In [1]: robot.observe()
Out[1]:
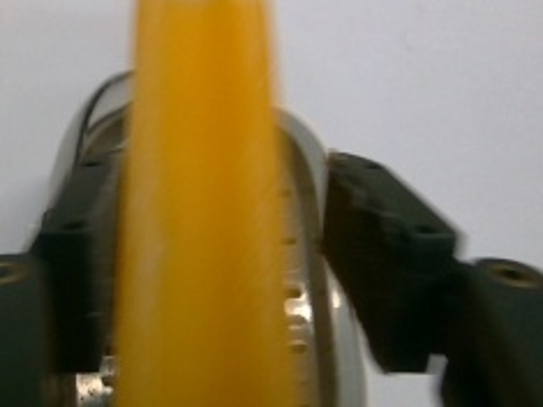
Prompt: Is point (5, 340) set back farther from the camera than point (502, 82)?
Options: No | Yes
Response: No

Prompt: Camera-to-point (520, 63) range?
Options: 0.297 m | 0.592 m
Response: 0.297 m

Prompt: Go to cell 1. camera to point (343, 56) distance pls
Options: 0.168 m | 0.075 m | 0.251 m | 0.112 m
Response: 0.251 m

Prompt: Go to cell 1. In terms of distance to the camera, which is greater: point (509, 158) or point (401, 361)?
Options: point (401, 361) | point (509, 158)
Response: point (509, 158)

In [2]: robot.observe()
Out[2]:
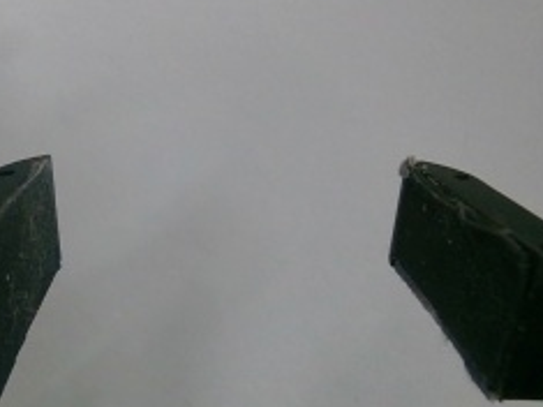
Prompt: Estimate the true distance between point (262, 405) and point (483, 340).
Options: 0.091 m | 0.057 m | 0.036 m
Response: 0.091 m

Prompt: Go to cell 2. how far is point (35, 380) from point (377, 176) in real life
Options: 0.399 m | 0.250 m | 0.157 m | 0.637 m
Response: 0.157 m

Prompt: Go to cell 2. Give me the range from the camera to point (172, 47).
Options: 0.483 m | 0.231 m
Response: 0.231 m

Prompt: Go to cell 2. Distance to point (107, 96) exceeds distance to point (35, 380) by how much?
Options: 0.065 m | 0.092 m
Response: 0.065 m

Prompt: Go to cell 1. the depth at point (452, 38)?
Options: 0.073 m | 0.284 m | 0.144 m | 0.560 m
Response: 0.284 m

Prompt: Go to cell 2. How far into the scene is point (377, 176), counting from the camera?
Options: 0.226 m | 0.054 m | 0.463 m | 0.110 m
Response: 0.226 m

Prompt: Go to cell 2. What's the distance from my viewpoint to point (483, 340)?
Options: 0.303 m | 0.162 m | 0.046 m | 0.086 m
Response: 0.086 m

